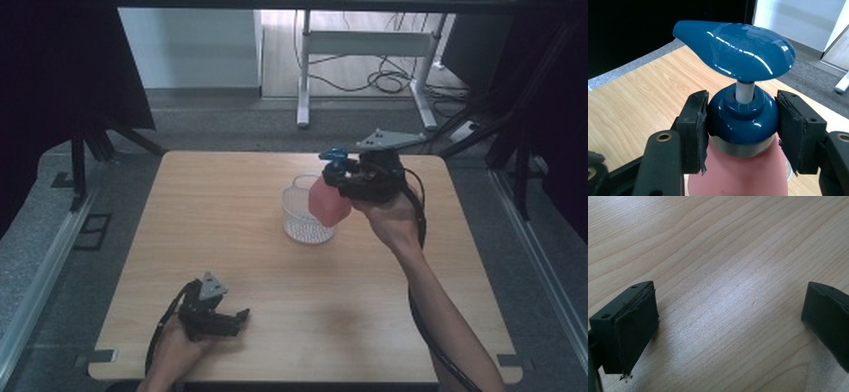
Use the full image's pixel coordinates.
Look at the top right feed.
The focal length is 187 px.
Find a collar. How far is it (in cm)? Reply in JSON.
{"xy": [741, 116], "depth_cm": 7.5}
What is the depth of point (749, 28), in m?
0.066
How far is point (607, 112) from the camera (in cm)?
42.6
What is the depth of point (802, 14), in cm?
151.7
